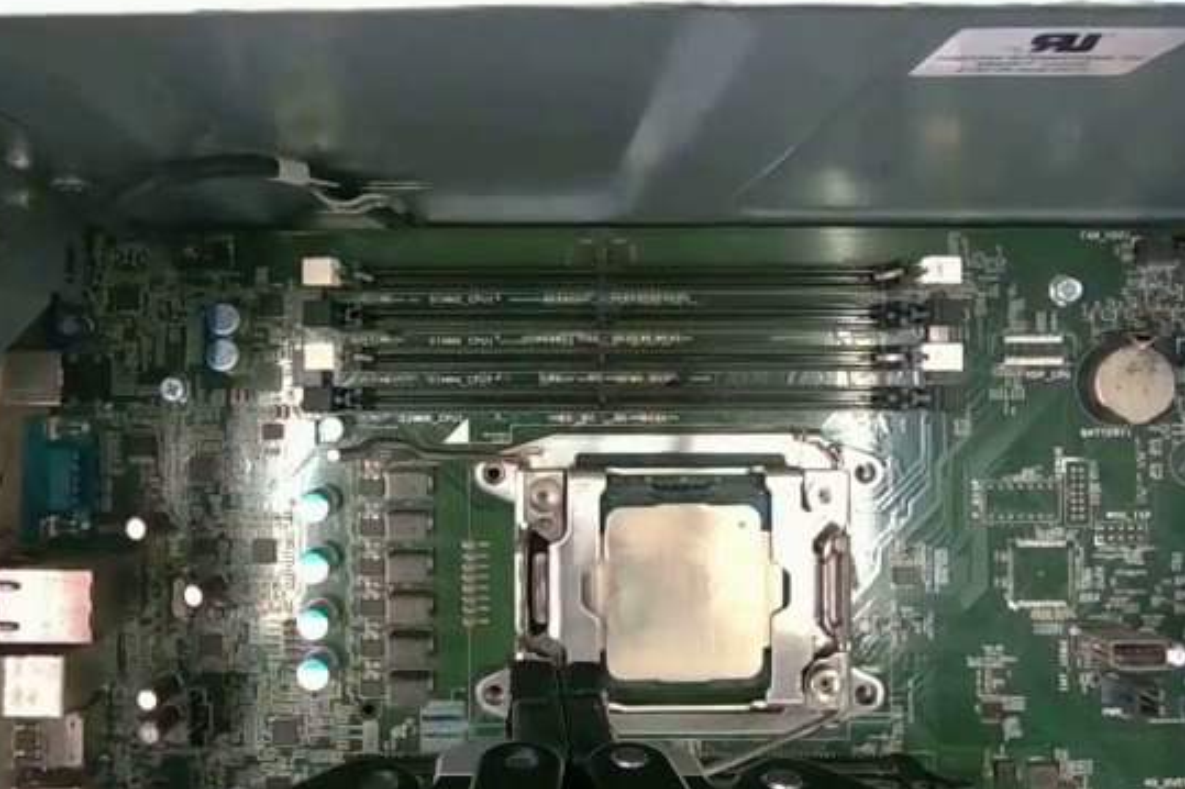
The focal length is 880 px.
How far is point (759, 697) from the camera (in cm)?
21.5
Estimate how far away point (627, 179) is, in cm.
18.5
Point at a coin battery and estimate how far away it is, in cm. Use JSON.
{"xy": [1128, 379], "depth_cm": 21.4}
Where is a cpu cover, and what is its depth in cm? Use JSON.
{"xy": [825, 583], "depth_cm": 21.4}
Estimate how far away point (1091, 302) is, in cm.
22.1
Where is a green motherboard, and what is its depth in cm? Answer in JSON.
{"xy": [1030, 574], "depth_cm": 22.0}
